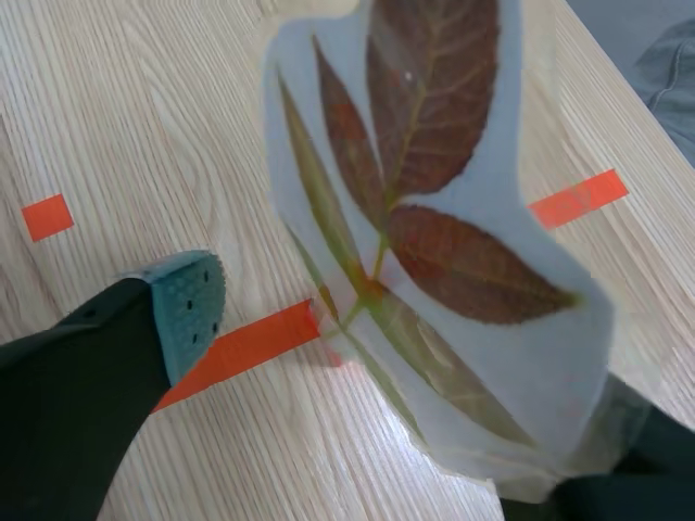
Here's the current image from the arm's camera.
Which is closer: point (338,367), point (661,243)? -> Looks like point (338,367).
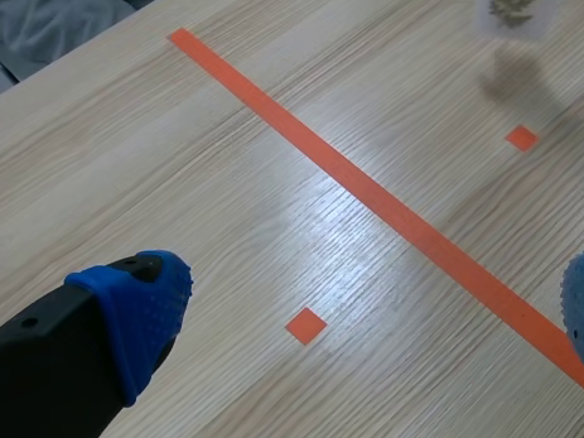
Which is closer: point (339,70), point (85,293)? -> Looks like point (85,293).
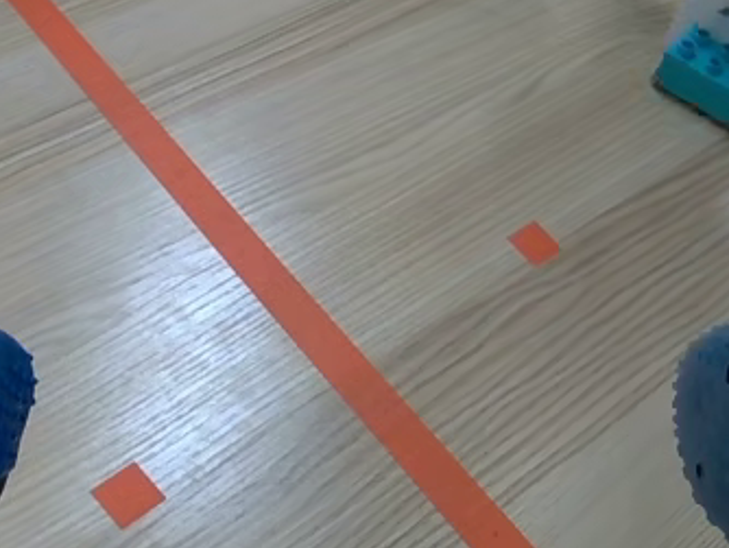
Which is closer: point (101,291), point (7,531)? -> Looks like point (7,531).
